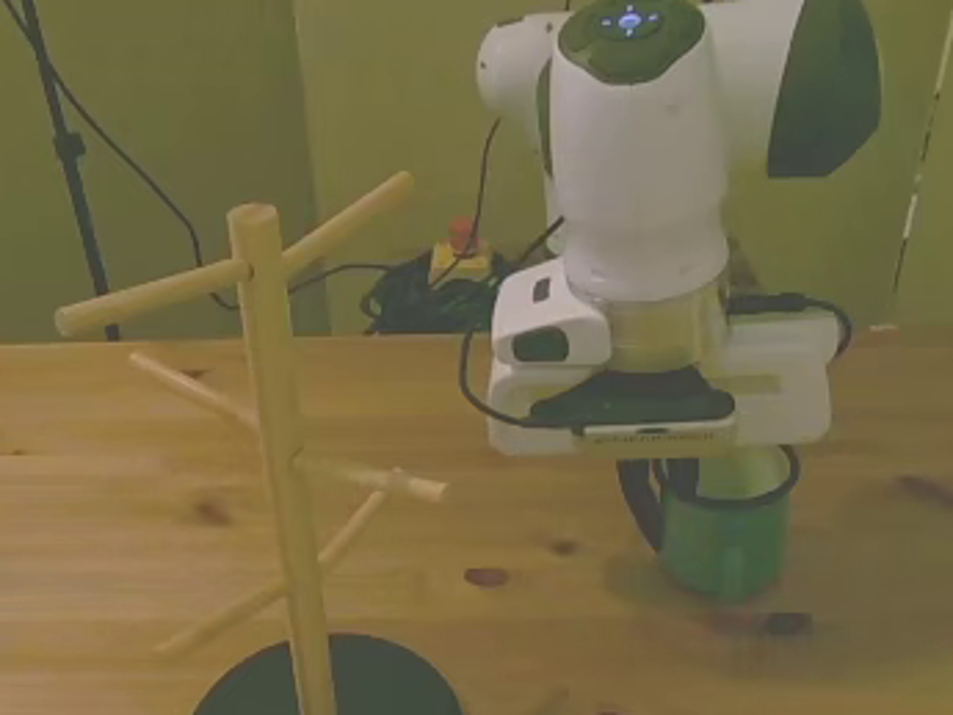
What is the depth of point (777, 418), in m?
0.618
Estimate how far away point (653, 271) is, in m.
0.542
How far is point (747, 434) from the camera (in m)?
0.628
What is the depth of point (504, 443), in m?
0.656
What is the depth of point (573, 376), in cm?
61.8
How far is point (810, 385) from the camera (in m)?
0.600
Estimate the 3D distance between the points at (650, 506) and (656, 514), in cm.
0.8
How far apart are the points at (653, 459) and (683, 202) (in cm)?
19.2
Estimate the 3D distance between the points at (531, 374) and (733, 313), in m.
0.115
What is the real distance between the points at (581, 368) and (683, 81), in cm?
17.2
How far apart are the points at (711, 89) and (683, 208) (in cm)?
5.5
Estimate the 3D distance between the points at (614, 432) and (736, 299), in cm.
10.6
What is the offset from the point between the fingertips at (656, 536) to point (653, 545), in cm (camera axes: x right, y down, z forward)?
-0.4, 0.4, -1.0
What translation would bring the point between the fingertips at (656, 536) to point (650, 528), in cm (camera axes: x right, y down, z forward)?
-0.8, -0.8, -2.0
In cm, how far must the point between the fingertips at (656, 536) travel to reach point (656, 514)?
3.3
